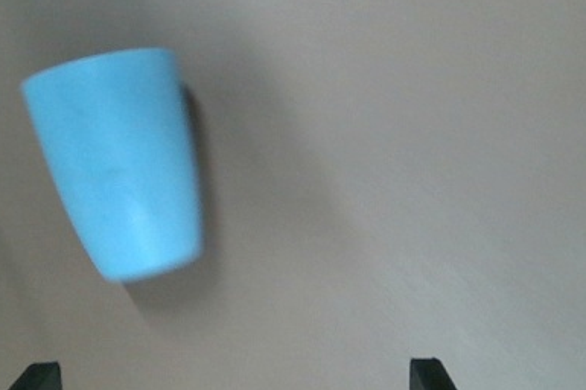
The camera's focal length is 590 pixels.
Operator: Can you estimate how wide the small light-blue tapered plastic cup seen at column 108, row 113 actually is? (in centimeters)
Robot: 6.8
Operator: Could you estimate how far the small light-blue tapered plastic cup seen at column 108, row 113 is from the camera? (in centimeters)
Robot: 26.5
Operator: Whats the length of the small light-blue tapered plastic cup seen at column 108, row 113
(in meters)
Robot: 0.104
